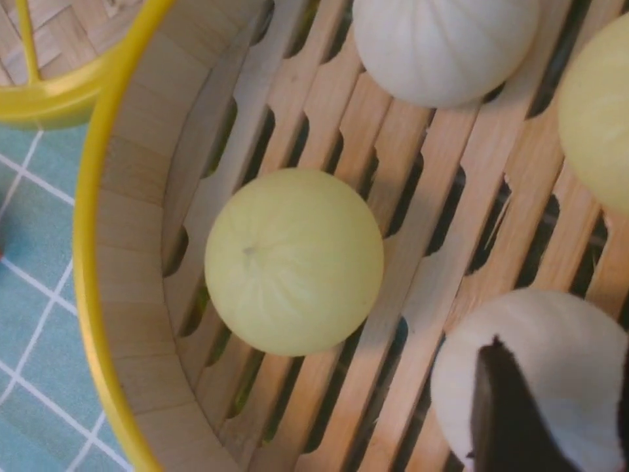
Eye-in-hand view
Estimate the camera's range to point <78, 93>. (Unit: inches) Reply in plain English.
Point <78, 93> has a depth from the camera of 9.9 in.

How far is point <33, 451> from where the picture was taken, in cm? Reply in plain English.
The camera sees point <33, 451> at a depth of 26.5 cm.

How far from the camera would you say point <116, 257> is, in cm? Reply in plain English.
Point <116, 257> lies at roughly 19.2 cm from the camera.

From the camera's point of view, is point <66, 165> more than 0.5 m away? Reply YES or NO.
NO

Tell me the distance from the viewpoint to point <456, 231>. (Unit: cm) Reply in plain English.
Point <456, 231> appears at a camera distance of 18.5 cm.

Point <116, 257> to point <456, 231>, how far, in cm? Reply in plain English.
Straight-line distance, point <116, 257> to point <456, 231>: 10.8 cm.

